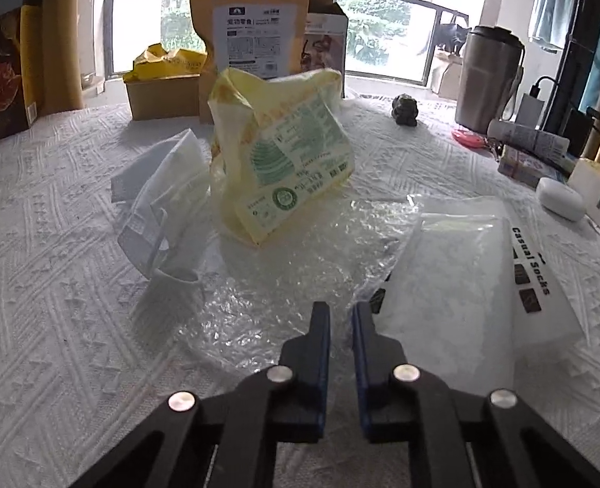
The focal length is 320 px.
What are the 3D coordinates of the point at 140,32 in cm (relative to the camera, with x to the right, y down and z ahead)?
(-114.1, -140.0, 160.7)

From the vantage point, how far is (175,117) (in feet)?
1.215

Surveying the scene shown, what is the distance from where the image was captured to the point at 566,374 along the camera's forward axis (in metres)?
0.117

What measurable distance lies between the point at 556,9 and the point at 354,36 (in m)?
1.341

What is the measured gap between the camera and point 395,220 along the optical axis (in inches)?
8.48

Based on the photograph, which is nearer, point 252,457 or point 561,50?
point 252,457

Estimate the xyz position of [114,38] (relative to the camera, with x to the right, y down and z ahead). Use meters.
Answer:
(-1.353, -1.386, 1.582)

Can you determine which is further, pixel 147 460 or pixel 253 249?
pixel 253 249

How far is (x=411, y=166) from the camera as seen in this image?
0.290m

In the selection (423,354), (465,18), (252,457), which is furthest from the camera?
(465,18)

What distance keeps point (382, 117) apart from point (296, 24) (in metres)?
0.176

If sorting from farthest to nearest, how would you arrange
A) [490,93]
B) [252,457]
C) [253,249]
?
1. [490,93]
2. [253,249]
3. [252,457]

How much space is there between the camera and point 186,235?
0.644 feet

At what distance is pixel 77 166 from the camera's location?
10.46 inches

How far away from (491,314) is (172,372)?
0.140m

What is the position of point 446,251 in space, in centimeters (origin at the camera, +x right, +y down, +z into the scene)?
(7.1, 0.4, 14.2)

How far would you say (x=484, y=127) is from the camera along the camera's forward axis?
39.8 cm

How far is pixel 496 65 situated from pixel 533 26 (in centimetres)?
146.5

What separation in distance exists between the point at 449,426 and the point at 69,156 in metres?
0.400

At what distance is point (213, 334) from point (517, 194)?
11.94 inches

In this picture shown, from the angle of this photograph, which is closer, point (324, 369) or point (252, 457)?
point (252, 457)

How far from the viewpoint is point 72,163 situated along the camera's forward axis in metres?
0.271

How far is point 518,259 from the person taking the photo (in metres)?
0.151
